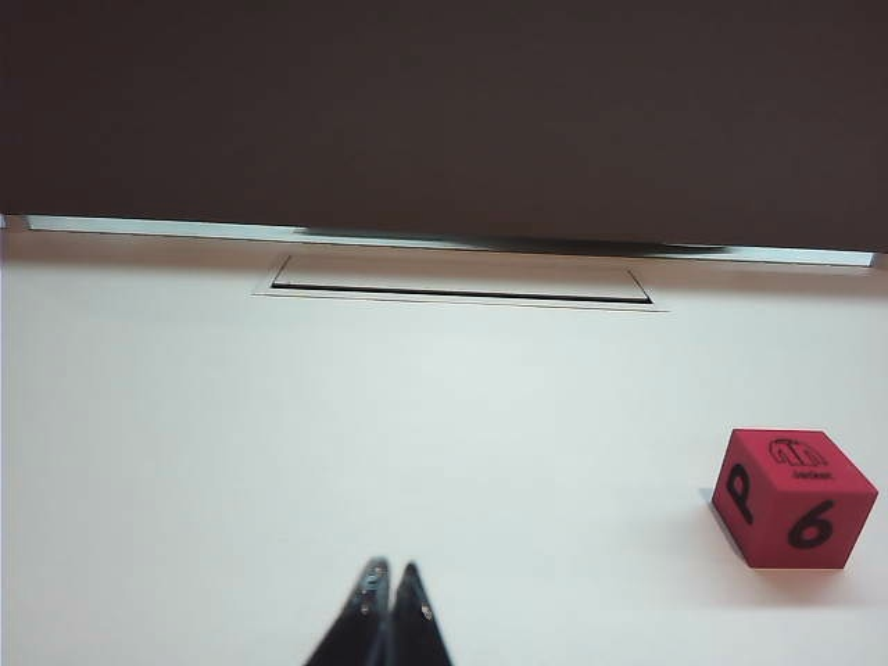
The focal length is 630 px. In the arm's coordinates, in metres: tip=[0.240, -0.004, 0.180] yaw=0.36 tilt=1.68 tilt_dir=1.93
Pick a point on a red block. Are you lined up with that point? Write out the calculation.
Red block: at (795, 497)
Going straight down, the gripper lands: below the image
Gap right in the image ≈ 0.174 m
Gap up in the image ≈ 0.177 m
Image right, in the arm's axes = (cos(yaw), sin(yaw)) = (cos(0.36), sin(0.36)) = (0.936, 0.352)
Image up, in the arm's axes = (-sin(yaw), cos(yaw)) = (-0.352, 0.936)
Move = gap right * image right + gap up * image up = 0.174 * (0.936, 0.352) + 0.177 * (-0.352, 0.936) = (0.101, 0.227) m
Target = tip + move = (0.240, -0.004) + (0.101, 0.227) = (0.341, 0.223) m
Length of the move = sqrt(0.101^2 + 0.227^2) = 0.248 m
Lined up (within 0.02 m)? 0.248 >= 0.02, so no
